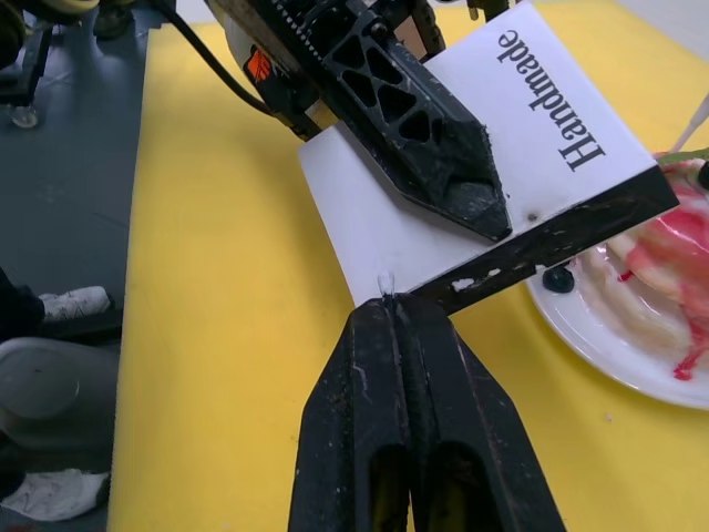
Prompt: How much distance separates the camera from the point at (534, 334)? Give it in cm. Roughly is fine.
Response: Approximately 21 cm

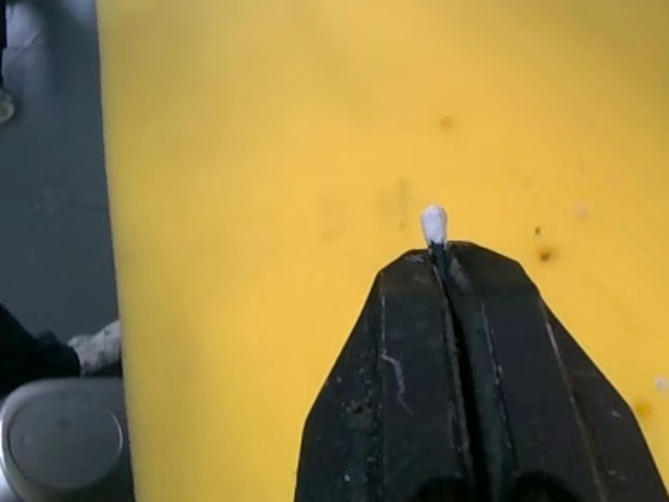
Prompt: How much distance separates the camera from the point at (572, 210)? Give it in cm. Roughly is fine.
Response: Approximately 18 cm

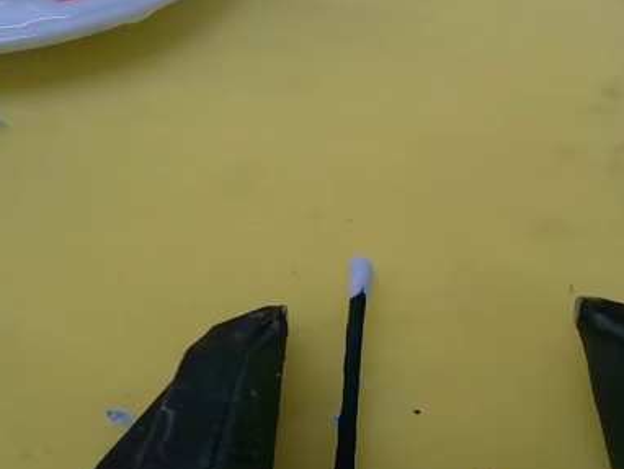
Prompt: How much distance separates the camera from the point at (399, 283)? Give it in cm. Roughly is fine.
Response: Approximately 11 cm

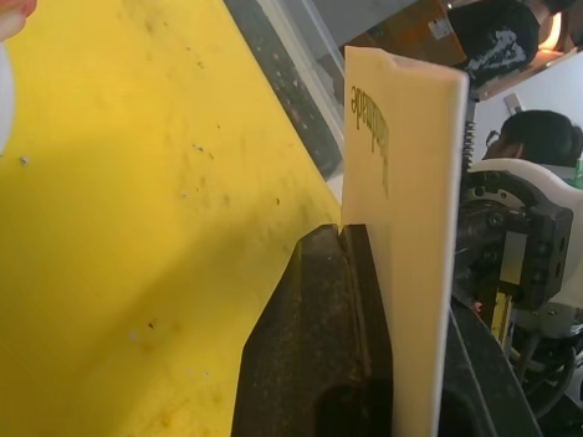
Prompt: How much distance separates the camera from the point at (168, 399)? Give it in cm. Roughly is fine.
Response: Approximately 14 cm

